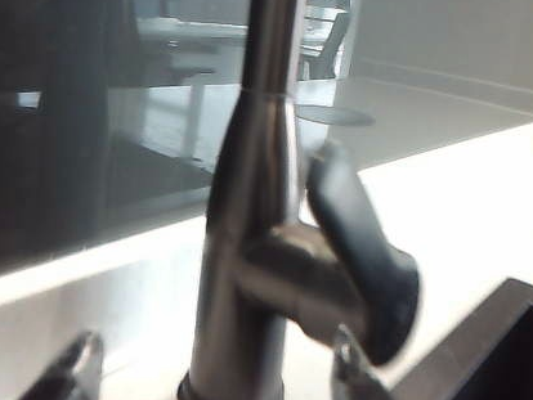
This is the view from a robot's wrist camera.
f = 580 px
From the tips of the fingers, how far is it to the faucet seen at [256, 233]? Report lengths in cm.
14.2 cm.
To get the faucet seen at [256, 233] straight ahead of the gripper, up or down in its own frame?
Down.
